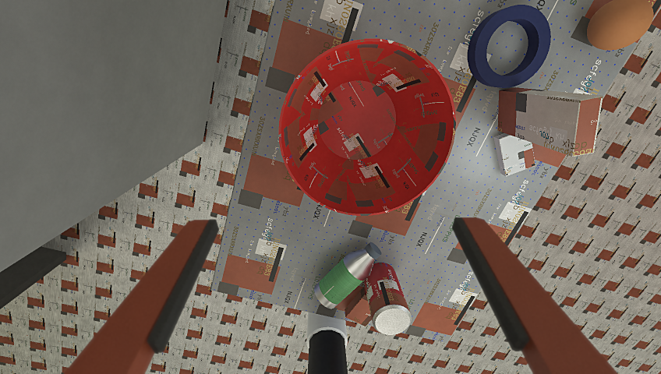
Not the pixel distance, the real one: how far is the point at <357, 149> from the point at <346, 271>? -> 0.221 m
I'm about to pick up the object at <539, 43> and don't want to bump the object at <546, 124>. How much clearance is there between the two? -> 0.005 m
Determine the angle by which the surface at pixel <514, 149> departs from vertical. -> 90 degrees
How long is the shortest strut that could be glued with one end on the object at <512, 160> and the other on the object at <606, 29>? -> 0.134 m
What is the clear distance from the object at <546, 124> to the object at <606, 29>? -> 0.104 m
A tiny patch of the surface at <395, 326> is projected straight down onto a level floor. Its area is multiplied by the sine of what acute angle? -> 90 degrees
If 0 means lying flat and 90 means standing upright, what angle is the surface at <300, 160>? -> 71 degrees
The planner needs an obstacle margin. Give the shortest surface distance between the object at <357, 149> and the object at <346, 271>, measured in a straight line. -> 0.120 m
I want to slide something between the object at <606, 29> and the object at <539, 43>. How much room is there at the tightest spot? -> 0.054 m
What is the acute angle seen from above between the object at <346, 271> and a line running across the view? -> 49 degrees
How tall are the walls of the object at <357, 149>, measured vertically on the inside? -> 0.115 m
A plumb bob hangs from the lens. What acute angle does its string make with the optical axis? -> 22 degrees
